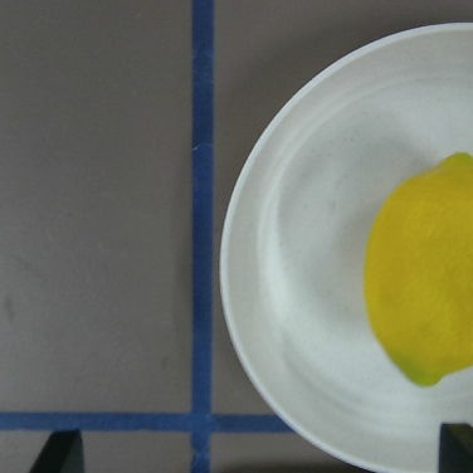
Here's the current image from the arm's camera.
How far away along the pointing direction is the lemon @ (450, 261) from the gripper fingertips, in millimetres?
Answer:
60 millimetres along the approach axis.
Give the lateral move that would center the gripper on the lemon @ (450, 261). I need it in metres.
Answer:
0.075 metres to the right to line up with the lemon @ (450, 261).
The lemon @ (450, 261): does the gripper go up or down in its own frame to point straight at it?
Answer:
In the gripper frame, the vertical direction toward the lemon @ (450, 261) is up.
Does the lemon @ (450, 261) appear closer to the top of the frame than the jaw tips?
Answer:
Yes.
